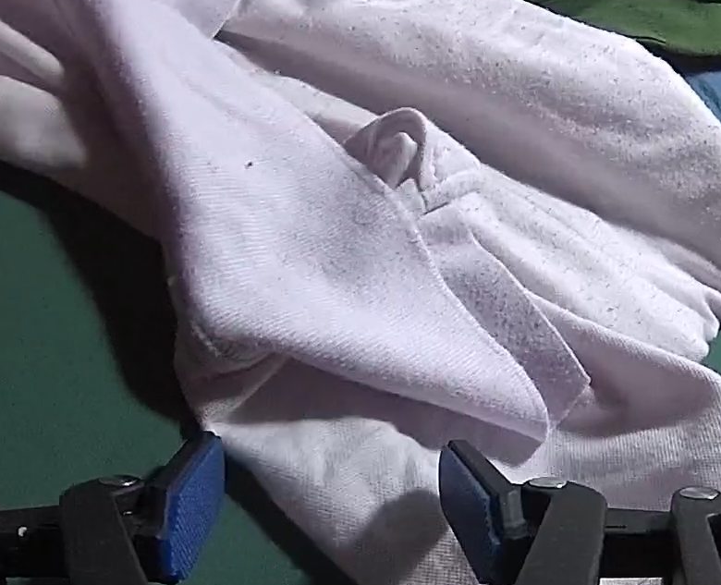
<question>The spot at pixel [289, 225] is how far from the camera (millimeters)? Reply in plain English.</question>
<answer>The depth is 177mm.</answer>
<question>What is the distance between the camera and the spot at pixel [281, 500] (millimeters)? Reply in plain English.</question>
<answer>The camera is 152mm from the spot at pixel [281, 500].</answer>
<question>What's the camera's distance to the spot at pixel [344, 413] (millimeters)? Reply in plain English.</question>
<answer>Around 160mm.</answer>
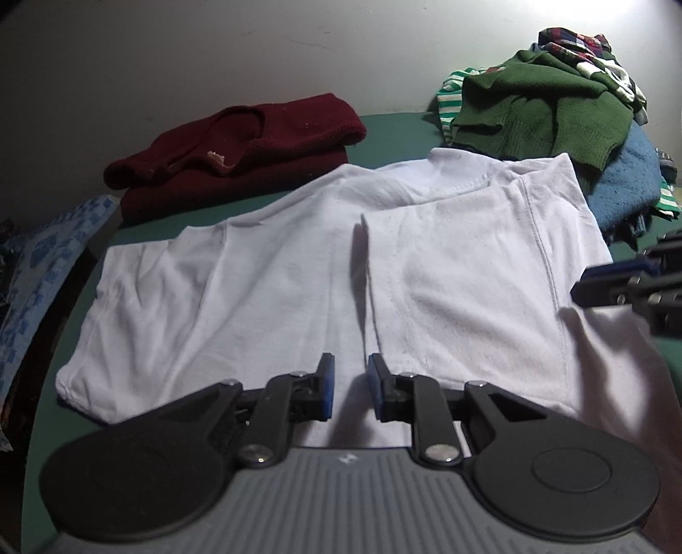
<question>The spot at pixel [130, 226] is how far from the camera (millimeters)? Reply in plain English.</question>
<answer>The depth is 317mm.</answer>
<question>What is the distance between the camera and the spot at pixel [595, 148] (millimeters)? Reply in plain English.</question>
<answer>The camera is 224mm from the spot at pixel [595, 148].</answer>
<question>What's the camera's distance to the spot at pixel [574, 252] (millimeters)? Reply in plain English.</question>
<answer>Around 206mm.</answer>
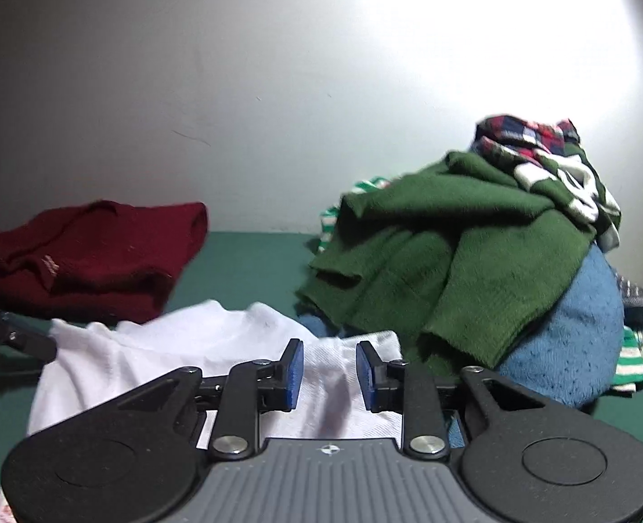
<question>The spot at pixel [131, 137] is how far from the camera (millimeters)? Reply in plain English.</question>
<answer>The depth is 391mm.</answer>
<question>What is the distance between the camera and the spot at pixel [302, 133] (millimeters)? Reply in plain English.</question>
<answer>The camera is 401mm from the spot at pixel [302, 133].</answer>
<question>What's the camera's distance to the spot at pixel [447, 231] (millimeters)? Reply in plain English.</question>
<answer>Around 250mm.</answer>
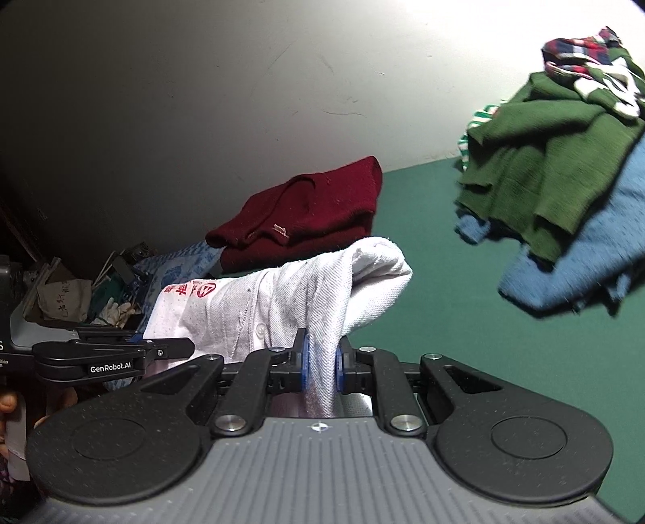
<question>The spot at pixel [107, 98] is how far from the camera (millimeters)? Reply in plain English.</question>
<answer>The depth is 560mm.</answer>
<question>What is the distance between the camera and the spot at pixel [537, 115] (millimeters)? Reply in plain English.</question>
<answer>The camera is 233mm from the spot at pixel [537, 115].</answer>
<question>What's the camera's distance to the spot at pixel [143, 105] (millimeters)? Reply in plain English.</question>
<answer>Around 561mm.</answer>
